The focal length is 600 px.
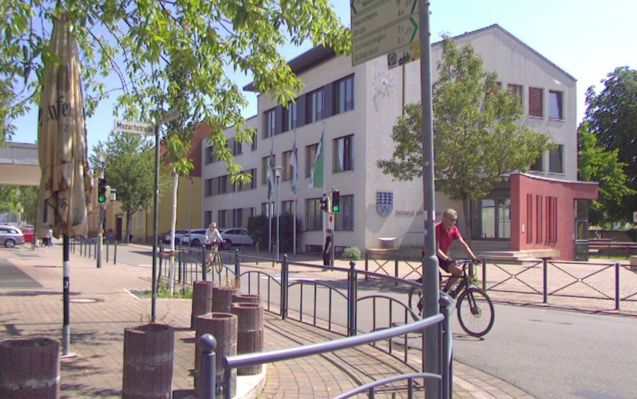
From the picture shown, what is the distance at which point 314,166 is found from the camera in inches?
1244

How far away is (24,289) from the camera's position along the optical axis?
1144 cm

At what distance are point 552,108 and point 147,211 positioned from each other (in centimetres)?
3611

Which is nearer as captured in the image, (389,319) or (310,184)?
(389,319)

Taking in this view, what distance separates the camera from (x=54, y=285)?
1246cm

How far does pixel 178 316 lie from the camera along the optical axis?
29.0 ft

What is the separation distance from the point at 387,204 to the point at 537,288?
15.2m

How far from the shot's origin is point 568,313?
516 inches

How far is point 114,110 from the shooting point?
337 inches

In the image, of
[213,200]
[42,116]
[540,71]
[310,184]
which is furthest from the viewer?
[213,200]

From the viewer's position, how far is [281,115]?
41512mm

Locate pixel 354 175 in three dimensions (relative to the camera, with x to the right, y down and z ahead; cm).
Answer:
(186, -123, 3341)

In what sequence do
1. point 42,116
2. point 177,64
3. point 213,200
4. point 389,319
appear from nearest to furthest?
point 177,64, point 42,116, point 389,319, point 213,200

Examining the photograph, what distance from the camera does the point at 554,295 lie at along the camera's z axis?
16612 millimetres

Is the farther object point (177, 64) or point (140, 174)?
point (140, 174)

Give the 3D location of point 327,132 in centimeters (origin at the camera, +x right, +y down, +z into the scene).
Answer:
(42, -381, 3607)

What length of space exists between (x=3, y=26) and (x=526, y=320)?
10.2 metres

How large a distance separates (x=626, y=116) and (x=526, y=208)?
24.0m

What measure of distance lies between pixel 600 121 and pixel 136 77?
52.8 meters

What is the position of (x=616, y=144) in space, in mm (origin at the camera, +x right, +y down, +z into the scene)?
(23342, -4156, 50933)

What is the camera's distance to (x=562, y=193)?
118 feet

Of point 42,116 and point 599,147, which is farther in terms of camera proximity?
point 599,147

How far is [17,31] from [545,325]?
9.53 meters
